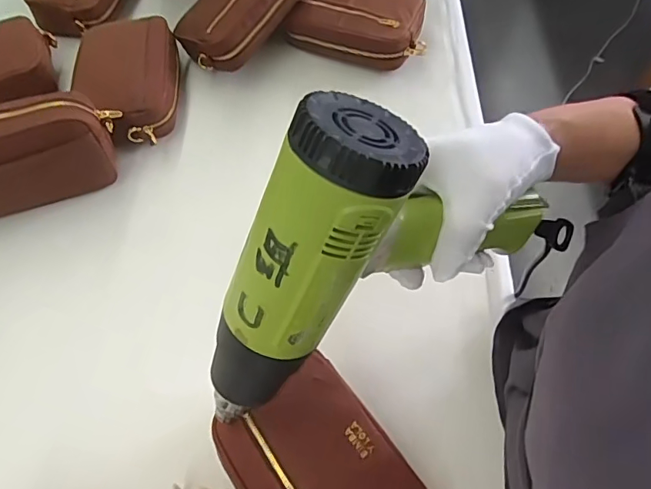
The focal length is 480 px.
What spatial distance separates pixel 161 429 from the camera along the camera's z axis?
1.715 feet

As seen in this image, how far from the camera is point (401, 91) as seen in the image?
0.678 m

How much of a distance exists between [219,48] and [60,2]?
249mm

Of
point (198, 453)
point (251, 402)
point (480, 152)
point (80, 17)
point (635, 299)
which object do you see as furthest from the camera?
point (80, 17)

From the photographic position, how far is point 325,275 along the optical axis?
0.840ft

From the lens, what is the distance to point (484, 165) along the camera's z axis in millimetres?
292

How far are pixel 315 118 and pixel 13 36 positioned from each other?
577 millimetres

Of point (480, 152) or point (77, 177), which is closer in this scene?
point (480, 152)

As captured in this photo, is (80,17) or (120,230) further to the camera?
(80,17)

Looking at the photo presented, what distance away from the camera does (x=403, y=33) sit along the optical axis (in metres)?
0.649

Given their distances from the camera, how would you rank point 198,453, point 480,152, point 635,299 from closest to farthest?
1. point 635,299
2. point 480,152
3. point 198,453

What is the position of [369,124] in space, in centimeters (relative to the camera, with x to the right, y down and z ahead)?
(2.2, -6.1, 24.6)

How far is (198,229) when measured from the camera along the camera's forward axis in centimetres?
58.7

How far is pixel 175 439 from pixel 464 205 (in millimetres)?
409

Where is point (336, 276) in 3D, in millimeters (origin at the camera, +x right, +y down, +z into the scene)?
(6, 17, 258)

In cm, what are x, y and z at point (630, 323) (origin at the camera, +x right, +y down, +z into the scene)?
(13.7, 3.6, 22.8)

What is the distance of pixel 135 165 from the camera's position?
23.82 inches

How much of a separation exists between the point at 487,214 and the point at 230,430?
278 millimetres

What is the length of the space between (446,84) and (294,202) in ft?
1.667

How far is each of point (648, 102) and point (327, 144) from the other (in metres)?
0.252

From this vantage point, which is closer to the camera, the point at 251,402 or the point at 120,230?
the point at 251,402

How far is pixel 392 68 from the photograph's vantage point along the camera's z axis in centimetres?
68.6

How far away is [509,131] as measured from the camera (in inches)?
11.97
